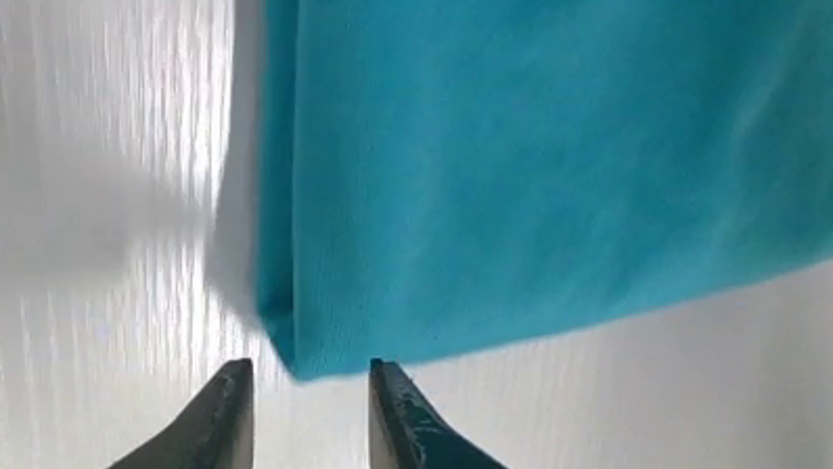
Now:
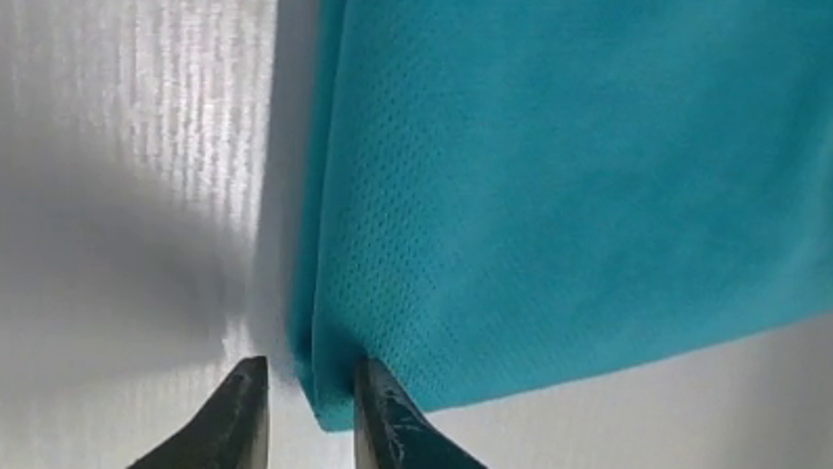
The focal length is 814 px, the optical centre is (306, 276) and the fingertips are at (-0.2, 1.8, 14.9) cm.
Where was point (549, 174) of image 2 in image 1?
[481, 151]
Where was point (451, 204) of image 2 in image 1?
[398, 179]
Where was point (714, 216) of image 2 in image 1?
[638, 186]
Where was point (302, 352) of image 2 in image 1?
[269, 314]
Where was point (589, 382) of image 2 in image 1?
[541, 341]
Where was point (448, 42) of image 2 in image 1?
[383, 34]
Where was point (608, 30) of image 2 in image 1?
[523, 22]
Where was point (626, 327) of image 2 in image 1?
[568, 289]
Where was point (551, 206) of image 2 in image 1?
[489, 179]
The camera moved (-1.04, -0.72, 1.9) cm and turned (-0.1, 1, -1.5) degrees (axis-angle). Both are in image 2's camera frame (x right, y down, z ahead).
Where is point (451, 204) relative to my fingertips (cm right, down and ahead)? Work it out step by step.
In image 1: (398, 179)
Lens distortion: small
Without the rotation = (398, 179) rotated by (0.1, -1, 1.5) degrees = (386, 180)
Shift in x = 386 - 451 = -65 px
Pixels from centre = 386 - 306 = 80 px
Depth = (focal length · move right - pixels from centre · move ahead) / shift = (814 · (-1.04) - 80 · 1.9) / (-65) = (-846.56 - 152) / (-65) = -998.56 / (-65) = 15.4 cm
Right of the camera = (x - centre x) · depth / focal length = (451 - 306) · 15.4 / 814 = 2.7 cm
Down from the camera = (y - centre y) · depth / focal length = (204 - 276) · 15.4 / 814 = -1.4 cm
Offset = (right, down, depth) - fingertips = (2.7, -1.4, 15.4) - (-0.2, 1.8, 14.9) = (2.9, -3.2, 0.5) cm
Between the fingers? no
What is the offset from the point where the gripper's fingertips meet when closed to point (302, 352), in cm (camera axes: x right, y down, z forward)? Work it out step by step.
In image 1: (269, 314)
Lens distortion: small
Without the rotation = (269, 314) rotated by (0.1, -1, 1.5) degrees = (254, 311)
Shift in x = 254 - 302 = -48 px
Pixels from centre = 254 - 306 = -52 px
Depth = (focal length · move right - pixels from centre · move ahead) / shift = (814 · (-1.04) - (-52) · 1.9) / (-48) = (-846.56 - (-98.8)) / (-48) = -747.76 / (-48) = 15.6 cm
Right of the camera = (x - centre x) · depth / focal length = (302 - 306) · 15.6 / 814 = -0.1 cm
Down from the camera = (y - centre y) · depth / focal length = (352 - 276) · 15.6 / 814 = 1.5 cm
Offset = (right, down, depth) - fingertips = (-0.1, 1.5, 15.6) - (-0.2, 1.8, 14.9) = (0.1, -0.3, 0.7) cm
Between the fingers? maybe
